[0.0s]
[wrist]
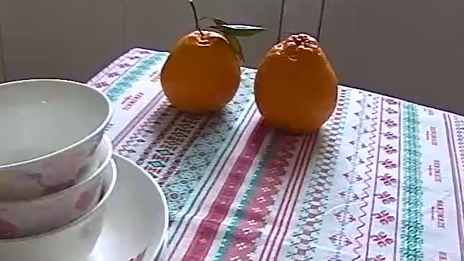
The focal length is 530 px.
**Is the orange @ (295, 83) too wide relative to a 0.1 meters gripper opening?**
No.

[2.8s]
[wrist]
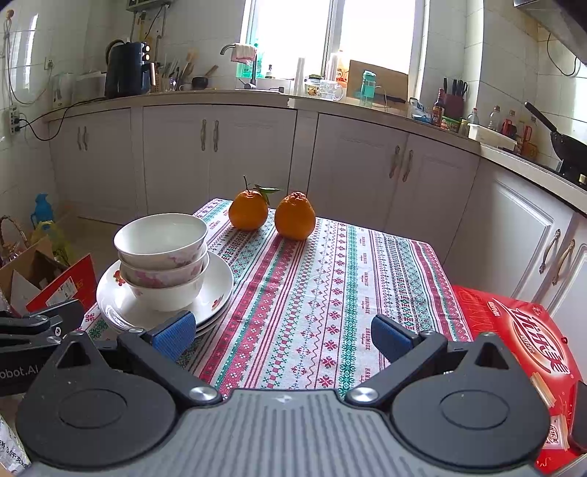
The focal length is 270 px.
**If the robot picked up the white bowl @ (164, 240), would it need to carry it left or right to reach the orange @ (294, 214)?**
Right.

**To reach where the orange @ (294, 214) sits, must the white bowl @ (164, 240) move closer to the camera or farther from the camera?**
Farther.

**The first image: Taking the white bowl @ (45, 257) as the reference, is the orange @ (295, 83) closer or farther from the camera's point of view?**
Farther.

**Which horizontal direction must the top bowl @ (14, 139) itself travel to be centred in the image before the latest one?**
Right.

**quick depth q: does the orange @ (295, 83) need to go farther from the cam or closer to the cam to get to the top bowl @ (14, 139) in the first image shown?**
Closer.

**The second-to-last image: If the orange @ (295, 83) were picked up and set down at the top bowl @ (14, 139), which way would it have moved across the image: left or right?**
Left.

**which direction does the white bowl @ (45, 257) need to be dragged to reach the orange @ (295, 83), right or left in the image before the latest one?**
Right.

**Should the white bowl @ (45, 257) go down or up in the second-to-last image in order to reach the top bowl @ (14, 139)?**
Up.

